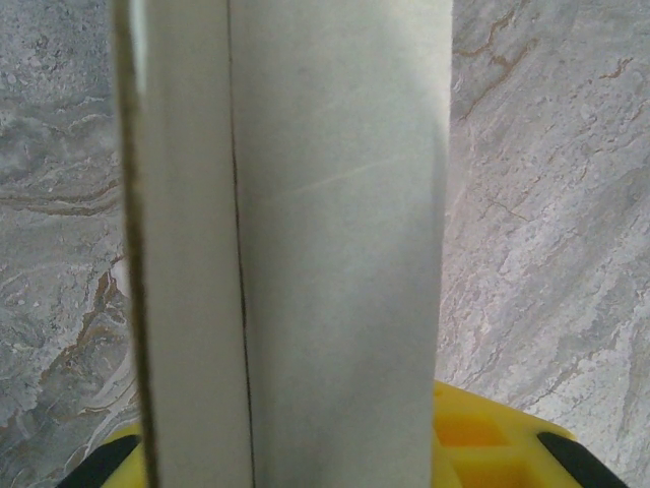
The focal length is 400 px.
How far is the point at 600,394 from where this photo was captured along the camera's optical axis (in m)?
0.188

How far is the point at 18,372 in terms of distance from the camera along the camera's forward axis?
18.7 cm

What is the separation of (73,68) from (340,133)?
0.596 feet

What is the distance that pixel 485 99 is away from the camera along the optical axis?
17.7 centimetres

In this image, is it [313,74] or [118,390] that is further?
[118,390]

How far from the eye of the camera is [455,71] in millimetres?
176

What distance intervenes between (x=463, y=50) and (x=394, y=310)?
0.533 ft

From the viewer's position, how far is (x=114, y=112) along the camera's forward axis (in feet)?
0.582

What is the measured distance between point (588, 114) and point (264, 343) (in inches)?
7.43

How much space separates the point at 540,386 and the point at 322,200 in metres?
0.183

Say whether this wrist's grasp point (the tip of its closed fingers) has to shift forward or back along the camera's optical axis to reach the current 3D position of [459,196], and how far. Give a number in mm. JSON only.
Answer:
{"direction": "forward", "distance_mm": 88}

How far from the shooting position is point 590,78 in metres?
0.177

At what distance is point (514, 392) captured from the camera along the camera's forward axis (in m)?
0.187

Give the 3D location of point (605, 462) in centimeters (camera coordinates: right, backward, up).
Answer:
(13.3, -19.0, -10.5)

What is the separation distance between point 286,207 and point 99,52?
0.175 meters

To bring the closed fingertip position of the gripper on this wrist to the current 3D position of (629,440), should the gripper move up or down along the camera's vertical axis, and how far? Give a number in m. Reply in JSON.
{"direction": "down", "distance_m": 0.059}

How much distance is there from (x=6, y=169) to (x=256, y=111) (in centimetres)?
18.7

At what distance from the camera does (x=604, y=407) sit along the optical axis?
0.617ft

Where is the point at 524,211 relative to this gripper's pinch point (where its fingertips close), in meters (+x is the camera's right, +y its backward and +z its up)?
(0.088, -0.088, 0.050)

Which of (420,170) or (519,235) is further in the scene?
(519,235)

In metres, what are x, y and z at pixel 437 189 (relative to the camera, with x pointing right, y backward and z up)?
(0.014, -0.053, 0.007)

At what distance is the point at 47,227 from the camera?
0.182 metres

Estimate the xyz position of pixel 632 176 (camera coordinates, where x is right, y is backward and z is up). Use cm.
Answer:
(13.8, -18.0, 3.1)

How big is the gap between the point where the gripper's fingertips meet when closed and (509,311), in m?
0.123

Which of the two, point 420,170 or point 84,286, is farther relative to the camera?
point 84,286
